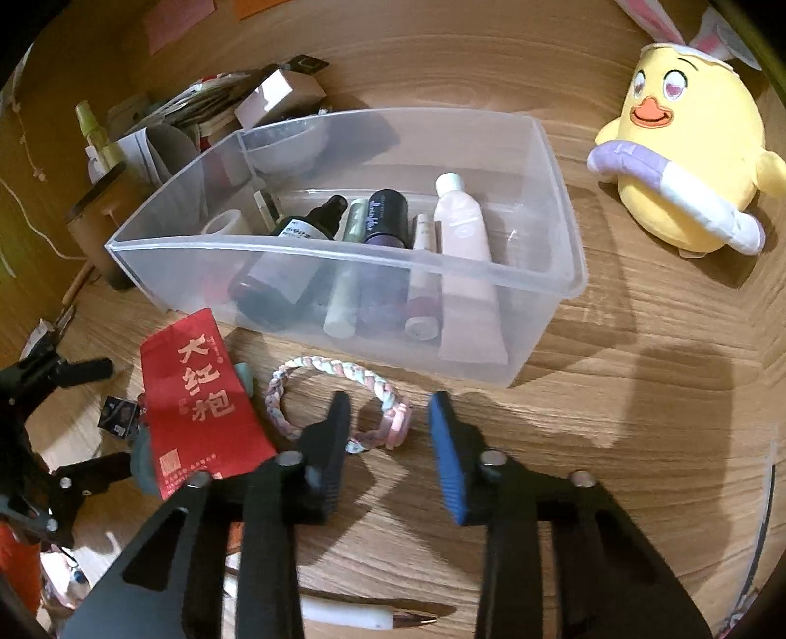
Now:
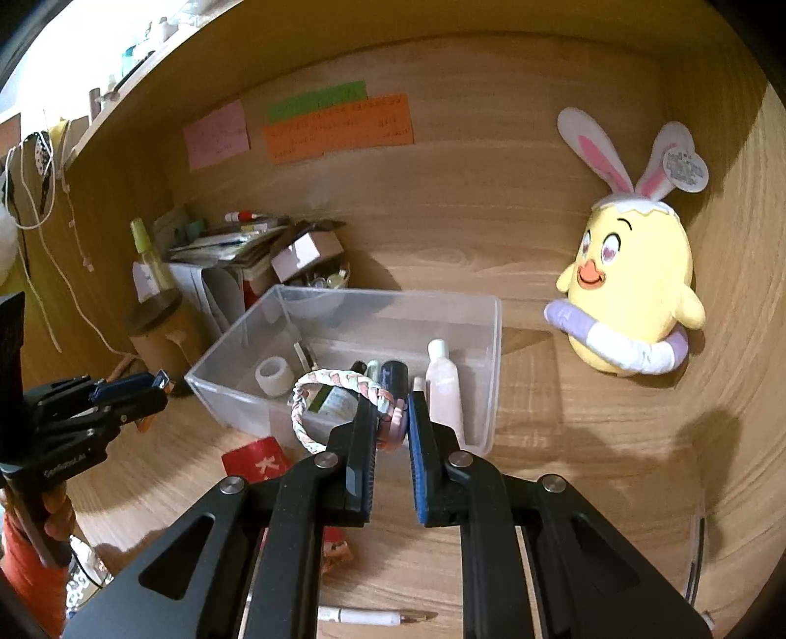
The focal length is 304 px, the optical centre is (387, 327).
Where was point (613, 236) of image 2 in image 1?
[676, 73]
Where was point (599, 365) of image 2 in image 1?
[665, 230]
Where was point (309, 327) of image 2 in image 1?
[280, 181]
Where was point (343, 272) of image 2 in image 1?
[323, 111]
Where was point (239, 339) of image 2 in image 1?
[181, 193]
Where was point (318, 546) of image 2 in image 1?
on the gripper
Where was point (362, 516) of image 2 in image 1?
on the gripper
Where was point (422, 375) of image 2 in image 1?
[429, 214]
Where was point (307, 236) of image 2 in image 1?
[278, 73]
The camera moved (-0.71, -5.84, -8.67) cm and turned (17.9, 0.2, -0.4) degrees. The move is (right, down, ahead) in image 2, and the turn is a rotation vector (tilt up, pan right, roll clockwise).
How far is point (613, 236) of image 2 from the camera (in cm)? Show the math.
Same point in image 1: (676, 73)
Lens distortion: too large to triangulate
Depth by eye ≈ 20.3 cm
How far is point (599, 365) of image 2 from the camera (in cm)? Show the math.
Same point in image 1: (665, 230)
Lens distortion: too large to triangulate
Depth by eye ≈ 23.6 cm
